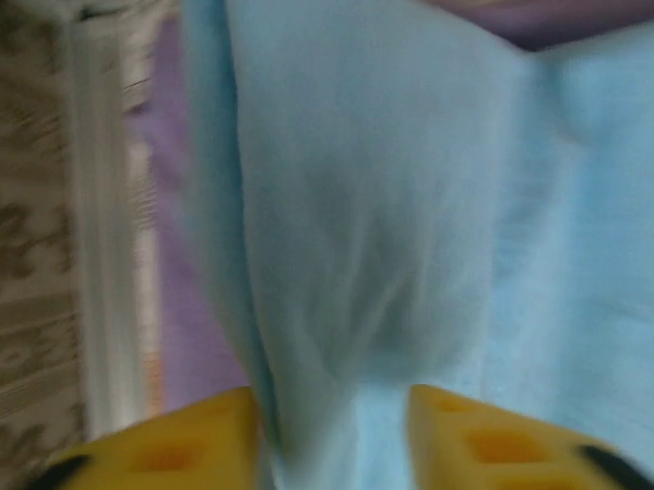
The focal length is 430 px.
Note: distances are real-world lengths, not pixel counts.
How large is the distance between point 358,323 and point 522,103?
3.86 inches

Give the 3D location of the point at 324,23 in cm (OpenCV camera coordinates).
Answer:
(-0.1, -6.5, 12.4)

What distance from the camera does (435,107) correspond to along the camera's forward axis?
13.6 centimetres

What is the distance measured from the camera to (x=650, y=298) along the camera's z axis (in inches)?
5.94

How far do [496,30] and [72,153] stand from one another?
10.36 inches

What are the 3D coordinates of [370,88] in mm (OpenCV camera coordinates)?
(13, -47, 129)

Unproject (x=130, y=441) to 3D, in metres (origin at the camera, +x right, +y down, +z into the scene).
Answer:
(-0.032, 0.032, 0.068)

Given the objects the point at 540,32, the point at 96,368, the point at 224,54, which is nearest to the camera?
the point at 224,54

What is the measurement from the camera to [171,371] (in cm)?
21.4

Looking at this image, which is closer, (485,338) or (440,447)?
(440,447)

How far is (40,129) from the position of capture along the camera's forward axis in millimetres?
278

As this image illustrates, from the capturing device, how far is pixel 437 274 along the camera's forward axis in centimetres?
13.9

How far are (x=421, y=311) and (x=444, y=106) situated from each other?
67 mm

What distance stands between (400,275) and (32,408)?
265 millimetres

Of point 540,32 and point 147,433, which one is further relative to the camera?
point 540,32

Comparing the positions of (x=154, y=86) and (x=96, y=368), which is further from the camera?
(x=96, y=368)

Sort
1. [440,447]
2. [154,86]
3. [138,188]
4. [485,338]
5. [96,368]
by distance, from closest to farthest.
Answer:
[440,447]
[485,338]
[154,86]
[138,188]
[96,368]

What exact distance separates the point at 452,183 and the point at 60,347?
28.3 cm

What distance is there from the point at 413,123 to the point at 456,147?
0.02 meters

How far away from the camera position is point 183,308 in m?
0.21

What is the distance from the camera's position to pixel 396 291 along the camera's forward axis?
0.436 feet

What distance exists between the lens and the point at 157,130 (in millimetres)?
211

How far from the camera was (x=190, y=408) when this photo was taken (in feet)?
0.26
